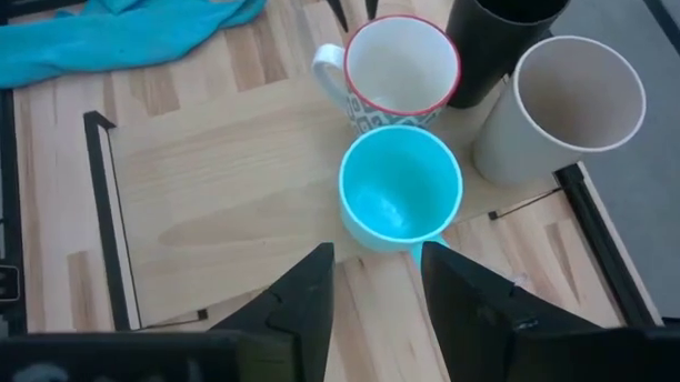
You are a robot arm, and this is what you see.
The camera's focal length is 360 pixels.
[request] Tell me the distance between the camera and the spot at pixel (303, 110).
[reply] 367mm
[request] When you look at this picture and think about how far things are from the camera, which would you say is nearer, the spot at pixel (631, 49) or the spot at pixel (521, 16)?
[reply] the spot at pixel (521, 16)
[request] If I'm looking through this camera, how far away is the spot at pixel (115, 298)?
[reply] 285mm
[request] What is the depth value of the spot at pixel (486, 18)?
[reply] 252mm
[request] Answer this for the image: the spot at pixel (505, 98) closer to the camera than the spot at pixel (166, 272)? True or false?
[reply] true
